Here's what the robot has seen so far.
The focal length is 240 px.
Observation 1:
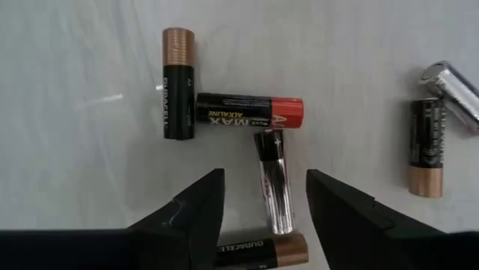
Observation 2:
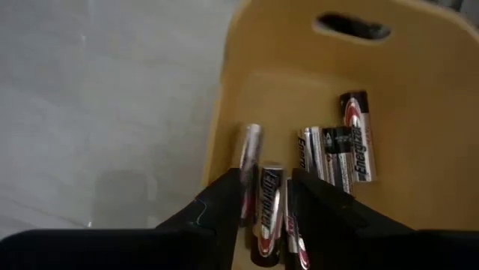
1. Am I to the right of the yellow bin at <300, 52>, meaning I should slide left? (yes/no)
No.
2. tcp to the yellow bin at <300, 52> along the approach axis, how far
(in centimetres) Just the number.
2.4
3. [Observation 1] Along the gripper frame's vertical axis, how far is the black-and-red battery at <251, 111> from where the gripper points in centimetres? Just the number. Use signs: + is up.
2.9
